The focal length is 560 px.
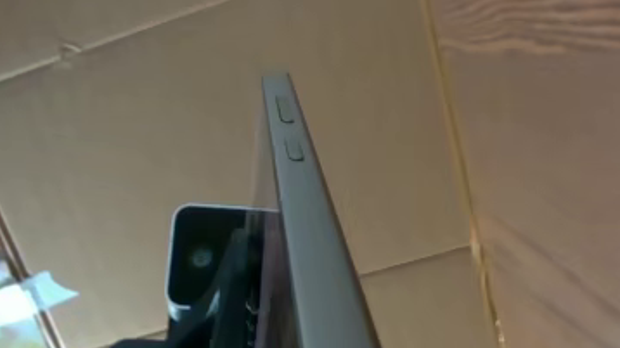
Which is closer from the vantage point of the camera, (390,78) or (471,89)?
(471,89)

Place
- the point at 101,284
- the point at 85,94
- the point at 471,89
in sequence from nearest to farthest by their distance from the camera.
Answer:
1. the point at 471,89
2. the point at 85,94
3. the point at 101,284

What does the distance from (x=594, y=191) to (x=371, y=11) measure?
0.347 m

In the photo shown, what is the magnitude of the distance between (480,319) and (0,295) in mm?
659

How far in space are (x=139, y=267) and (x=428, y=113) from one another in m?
0.417

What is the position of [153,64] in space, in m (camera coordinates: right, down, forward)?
(-0.187, -0.130, 0.663)

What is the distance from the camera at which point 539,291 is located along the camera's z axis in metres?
0.582

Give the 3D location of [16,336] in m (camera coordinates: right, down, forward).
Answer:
(-0.413, 0.229, 0.734)

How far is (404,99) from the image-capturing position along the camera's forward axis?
701 millimetres

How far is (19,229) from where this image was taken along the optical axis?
69.7 cm

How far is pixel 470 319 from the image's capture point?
783 mm

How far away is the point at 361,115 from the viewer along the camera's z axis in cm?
70.1

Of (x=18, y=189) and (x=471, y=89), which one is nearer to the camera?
(x=471, y=89)

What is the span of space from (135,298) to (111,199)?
0.464ft

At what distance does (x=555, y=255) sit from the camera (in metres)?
0.518

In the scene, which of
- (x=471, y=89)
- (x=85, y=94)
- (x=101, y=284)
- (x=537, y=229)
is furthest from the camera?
(x=101, y=284)

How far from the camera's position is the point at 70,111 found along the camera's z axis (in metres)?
0.667

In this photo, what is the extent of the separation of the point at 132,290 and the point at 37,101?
0.272 metres

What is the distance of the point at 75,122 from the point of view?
26.38 inches

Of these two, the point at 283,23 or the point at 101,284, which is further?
the point at 101,284

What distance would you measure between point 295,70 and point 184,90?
0.135m

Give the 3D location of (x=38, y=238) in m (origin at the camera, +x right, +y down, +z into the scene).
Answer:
(-0.358, 0.084, 0.702)

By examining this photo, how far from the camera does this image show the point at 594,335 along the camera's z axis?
1.584 feet
